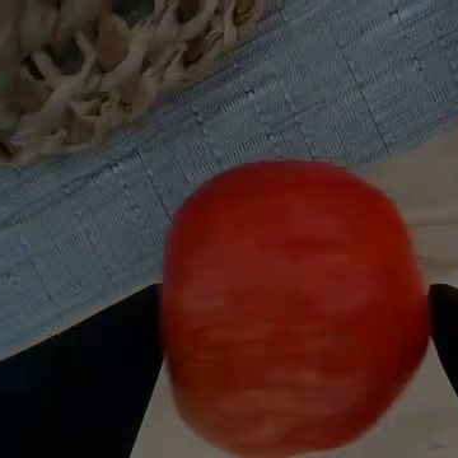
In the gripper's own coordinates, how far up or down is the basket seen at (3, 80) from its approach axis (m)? up by 0.056
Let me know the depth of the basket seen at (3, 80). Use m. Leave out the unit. 0.082
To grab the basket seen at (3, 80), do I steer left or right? left
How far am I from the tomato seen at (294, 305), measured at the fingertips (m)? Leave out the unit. 0.029
